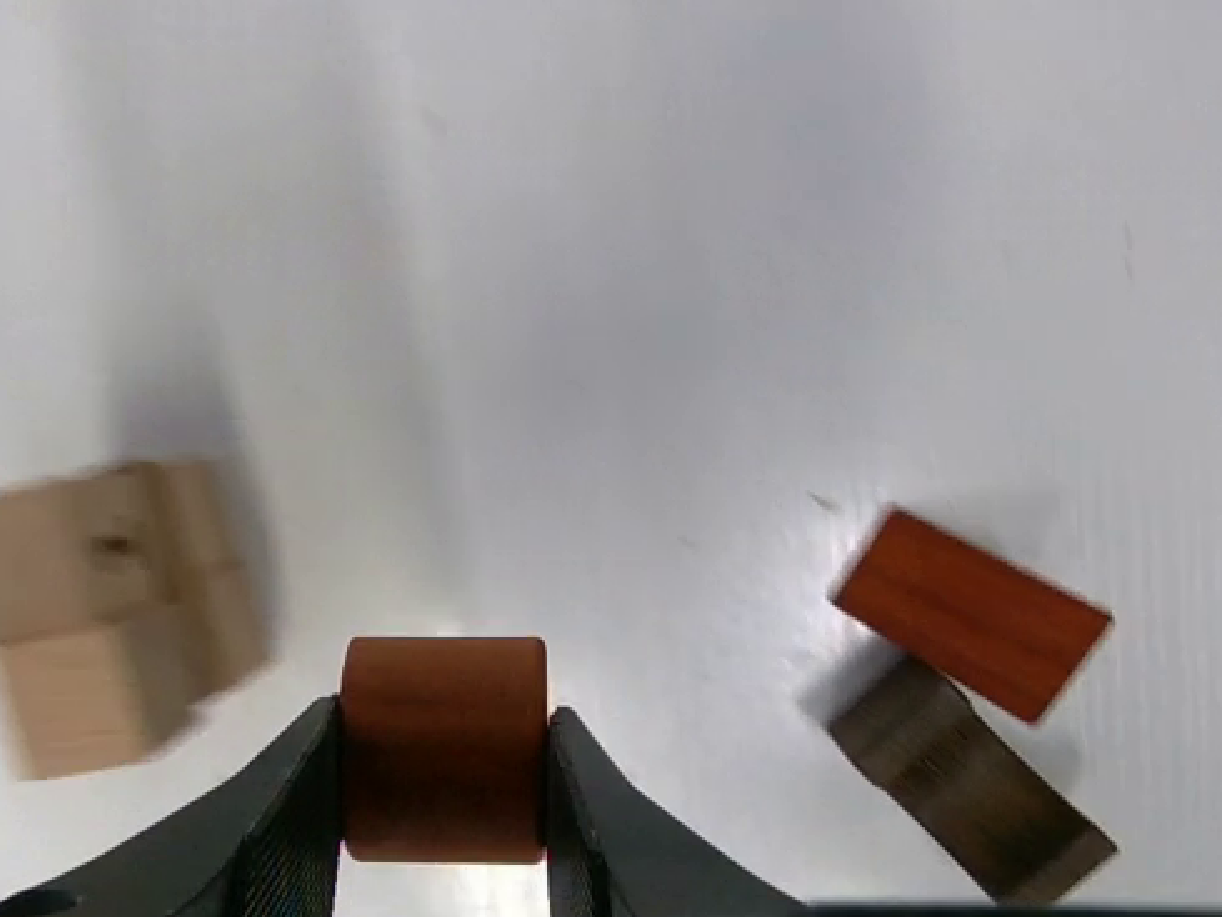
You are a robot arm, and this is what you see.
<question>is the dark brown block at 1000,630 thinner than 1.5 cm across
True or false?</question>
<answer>false</answer>
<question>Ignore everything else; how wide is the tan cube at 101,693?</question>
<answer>roughly 3.8 cm</answer>
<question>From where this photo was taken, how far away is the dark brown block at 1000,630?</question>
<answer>roughly 22.2 cm</answer>
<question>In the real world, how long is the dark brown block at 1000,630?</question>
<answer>roughly 5.5 cm</answer>
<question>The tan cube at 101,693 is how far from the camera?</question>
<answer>roughly 20.0 cm</answer>
